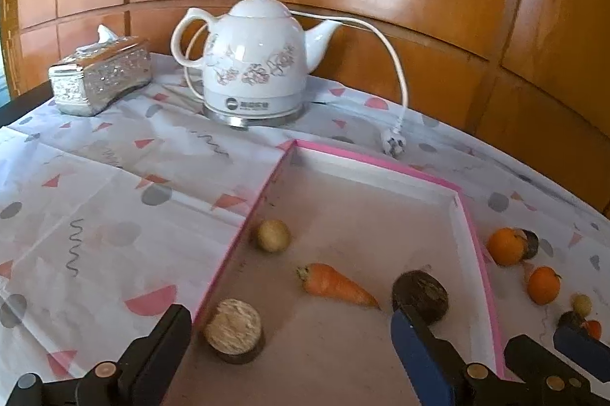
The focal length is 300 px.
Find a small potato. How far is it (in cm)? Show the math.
Location: (272, 235)
Edge pixels: (255, 236), (291, 236)
Size in the image = 291 - 255 = 36 px
True size ~ 2.6 cm
Distance = focal length * true size / size in the image = 300 * 2.6 / 36 = 21.7 cm
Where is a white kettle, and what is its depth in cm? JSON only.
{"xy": [256, 63], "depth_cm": 32.6}
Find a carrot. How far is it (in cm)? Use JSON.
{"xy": [321, 280], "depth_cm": 19.3}
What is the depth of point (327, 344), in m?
0.178
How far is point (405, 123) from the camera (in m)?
0.436
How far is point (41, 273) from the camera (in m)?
0.181
